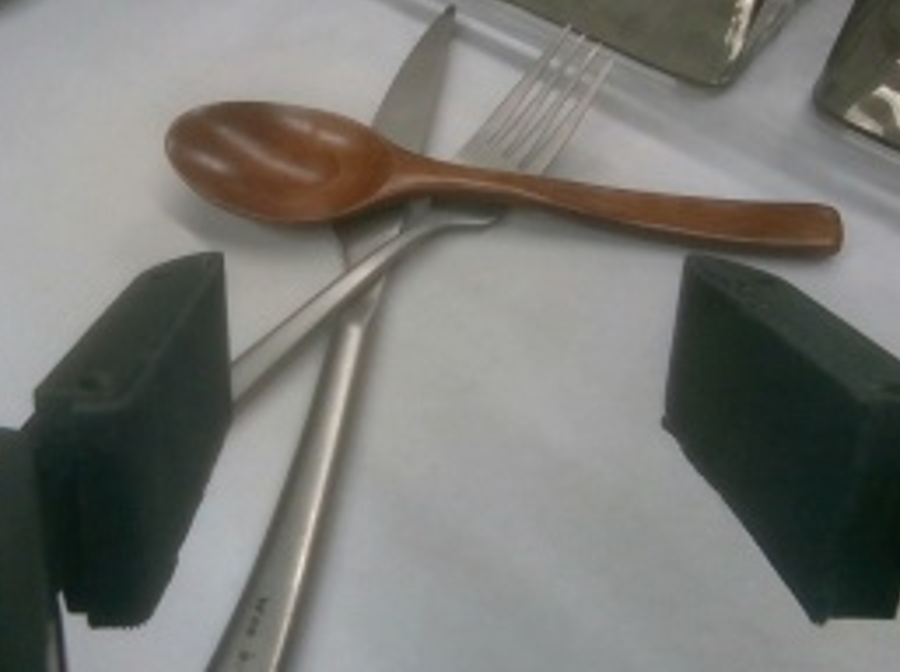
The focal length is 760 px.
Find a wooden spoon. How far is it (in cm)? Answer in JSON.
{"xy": [285, 162], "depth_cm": 21.2}
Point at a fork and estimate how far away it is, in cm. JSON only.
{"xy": [520, 141], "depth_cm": 23.1}
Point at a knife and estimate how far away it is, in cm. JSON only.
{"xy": [271, 593], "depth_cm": 16.3}
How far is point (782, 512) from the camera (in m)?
0.08
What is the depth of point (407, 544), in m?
0.17
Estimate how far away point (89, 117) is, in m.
0.26
